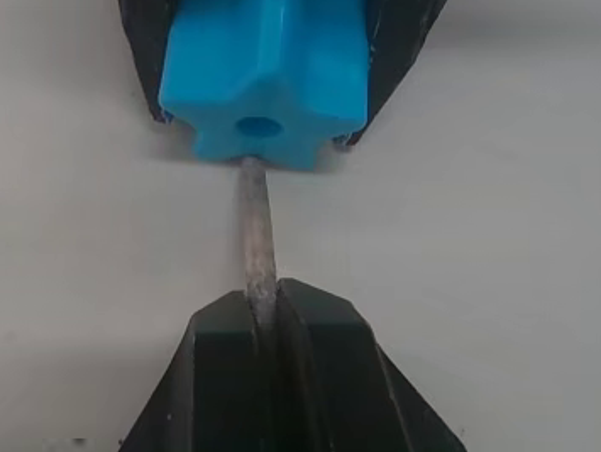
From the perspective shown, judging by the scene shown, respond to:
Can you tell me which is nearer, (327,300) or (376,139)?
(327,300)

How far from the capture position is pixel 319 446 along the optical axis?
2.51 inches

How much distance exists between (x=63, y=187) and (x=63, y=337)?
0.027 m

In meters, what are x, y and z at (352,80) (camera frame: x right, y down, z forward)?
(0.007, -0.022, 0.102)

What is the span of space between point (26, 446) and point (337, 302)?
50mm

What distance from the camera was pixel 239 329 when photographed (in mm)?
77

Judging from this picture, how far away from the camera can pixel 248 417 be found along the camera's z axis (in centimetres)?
6.4

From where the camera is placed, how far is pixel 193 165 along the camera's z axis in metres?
0.114

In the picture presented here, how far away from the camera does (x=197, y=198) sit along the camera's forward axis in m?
0.111

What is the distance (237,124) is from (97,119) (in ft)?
0.095

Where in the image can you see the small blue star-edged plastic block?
(266, 99)

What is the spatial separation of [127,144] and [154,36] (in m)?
0.021

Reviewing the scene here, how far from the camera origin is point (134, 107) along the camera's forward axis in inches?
4.61

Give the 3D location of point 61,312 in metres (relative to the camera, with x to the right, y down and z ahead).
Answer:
(-0.037, 0.014, 0.100)

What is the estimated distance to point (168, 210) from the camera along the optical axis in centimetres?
11.0

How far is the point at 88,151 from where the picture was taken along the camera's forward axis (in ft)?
0.370
